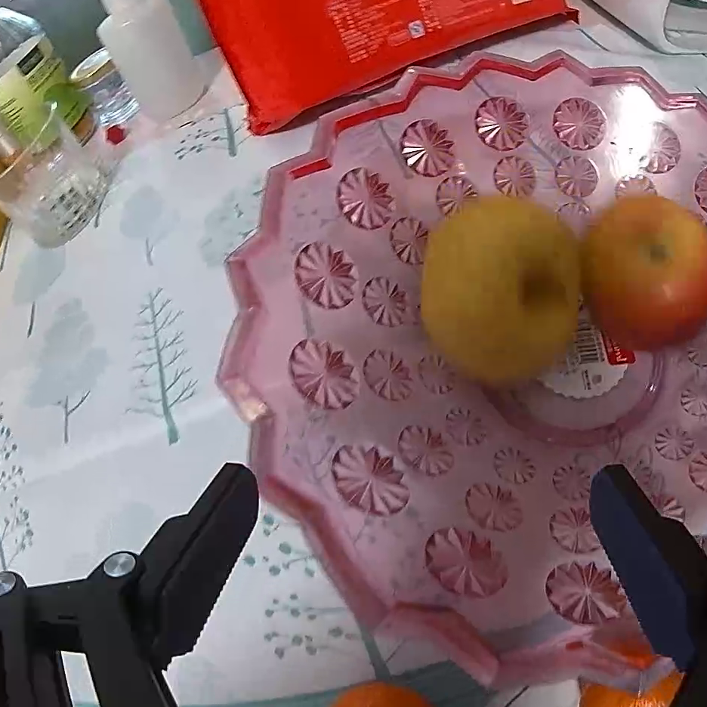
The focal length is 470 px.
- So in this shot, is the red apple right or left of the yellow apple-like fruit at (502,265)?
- Right
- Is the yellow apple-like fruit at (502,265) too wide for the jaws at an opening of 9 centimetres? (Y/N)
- N
